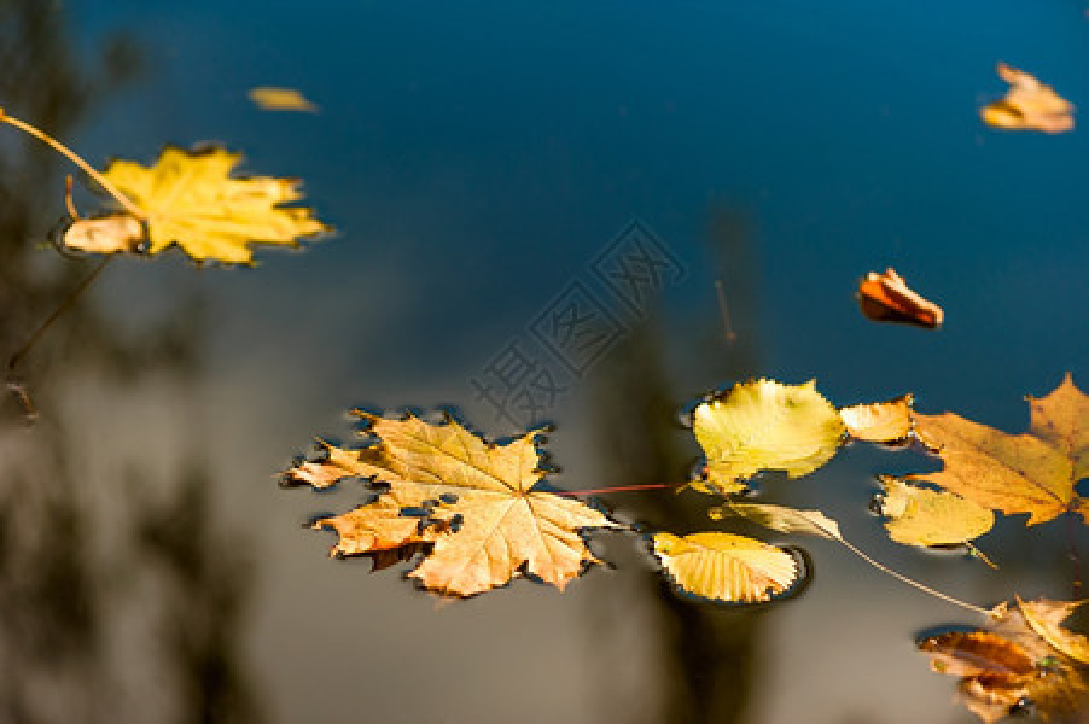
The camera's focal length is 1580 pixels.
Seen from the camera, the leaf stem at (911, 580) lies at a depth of 58 cm.
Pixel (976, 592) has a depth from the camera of 58 cm.
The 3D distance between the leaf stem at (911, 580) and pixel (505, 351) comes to 20 cm.
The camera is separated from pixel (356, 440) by 62 cm.
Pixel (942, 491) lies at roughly 62 cm from the camera.
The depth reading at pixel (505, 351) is 68 cm.
